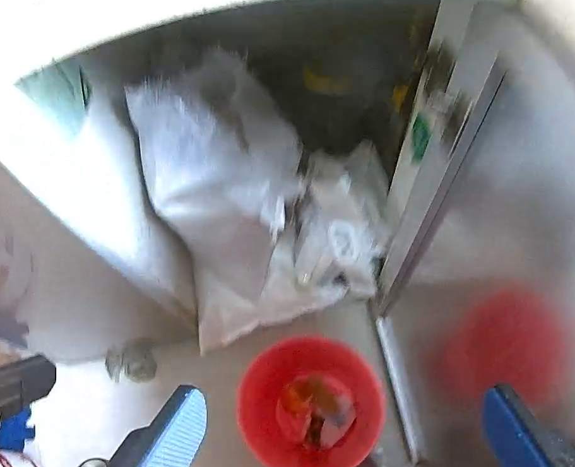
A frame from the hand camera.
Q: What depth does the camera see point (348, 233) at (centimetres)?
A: 59.0 cm.
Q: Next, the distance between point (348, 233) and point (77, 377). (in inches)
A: 28.5 in.
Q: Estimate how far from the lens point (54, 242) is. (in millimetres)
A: 341 mm.
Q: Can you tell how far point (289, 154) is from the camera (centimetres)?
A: 45.6 cm.
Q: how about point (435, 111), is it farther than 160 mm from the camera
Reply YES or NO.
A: YES.
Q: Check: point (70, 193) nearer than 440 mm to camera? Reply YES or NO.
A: YES.
